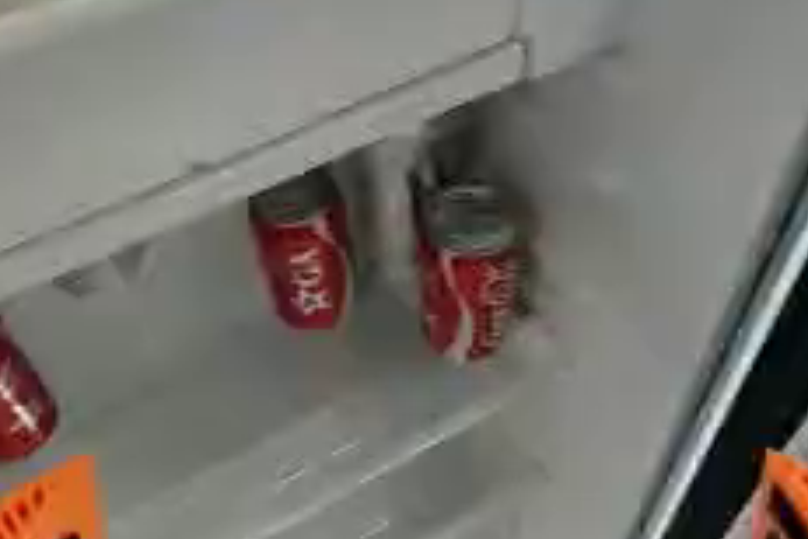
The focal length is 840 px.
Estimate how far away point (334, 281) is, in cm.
51.6
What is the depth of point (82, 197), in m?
0.252
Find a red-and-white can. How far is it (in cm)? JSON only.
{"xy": [299, 222], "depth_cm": 47.1}
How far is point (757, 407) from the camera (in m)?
0.396
